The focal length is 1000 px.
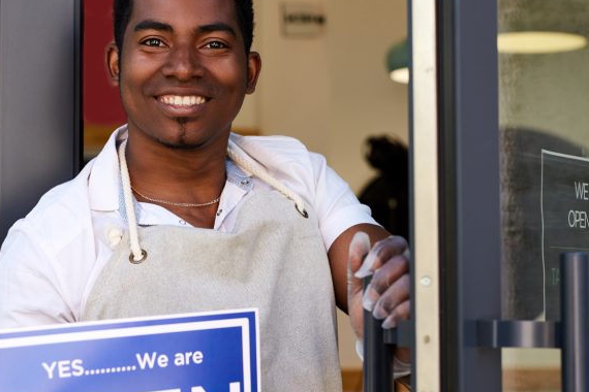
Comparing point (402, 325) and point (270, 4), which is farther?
point (270, 4)

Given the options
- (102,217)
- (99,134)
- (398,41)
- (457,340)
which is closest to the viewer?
(457,340)

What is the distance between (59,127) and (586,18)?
70 centimetres

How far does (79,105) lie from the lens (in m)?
1.37

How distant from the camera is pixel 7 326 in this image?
115 cm

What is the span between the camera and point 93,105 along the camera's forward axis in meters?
4.73

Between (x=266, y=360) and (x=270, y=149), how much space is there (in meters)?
0.31

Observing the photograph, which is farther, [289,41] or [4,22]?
[289,41]

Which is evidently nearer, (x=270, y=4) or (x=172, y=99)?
(x=172, y=99)

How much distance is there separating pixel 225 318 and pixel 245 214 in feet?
0.71

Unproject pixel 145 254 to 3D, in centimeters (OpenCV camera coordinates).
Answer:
(-18, 7, 122)

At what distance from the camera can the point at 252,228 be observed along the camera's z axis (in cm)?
128

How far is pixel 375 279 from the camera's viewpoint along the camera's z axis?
3.59 ft

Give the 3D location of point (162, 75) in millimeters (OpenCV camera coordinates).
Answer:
(-166, -152, 1259)

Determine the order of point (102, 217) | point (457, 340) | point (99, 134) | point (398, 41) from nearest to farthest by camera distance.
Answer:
point (457, 340) < point (102, 217) < point (99, 134) < point (398, 41)

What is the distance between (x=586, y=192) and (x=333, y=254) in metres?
0.33

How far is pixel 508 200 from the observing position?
107 centimetres

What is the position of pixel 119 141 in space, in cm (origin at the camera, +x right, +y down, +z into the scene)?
(-24, -7, 136)

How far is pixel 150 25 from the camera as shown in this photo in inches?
50.1

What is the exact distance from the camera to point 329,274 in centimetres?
132

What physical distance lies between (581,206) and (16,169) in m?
0.73

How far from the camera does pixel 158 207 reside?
50.5 inches

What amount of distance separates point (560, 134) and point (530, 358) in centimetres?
27
